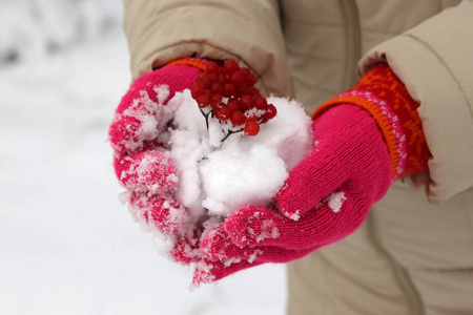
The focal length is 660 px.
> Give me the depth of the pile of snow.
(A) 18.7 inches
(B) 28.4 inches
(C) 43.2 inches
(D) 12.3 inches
A
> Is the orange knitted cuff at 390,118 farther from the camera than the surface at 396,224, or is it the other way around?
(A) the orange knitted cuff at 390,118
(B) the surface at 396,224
B
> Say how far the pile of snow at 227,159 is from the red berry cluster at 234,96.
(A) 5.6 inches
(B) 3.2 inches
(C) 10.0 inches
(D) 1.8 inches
D
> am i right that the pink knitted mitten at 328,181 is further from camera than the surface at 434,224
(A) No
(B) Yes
A
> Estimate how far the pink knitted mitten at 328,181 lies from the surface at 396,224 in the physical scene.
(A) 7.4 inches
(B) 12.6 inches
A
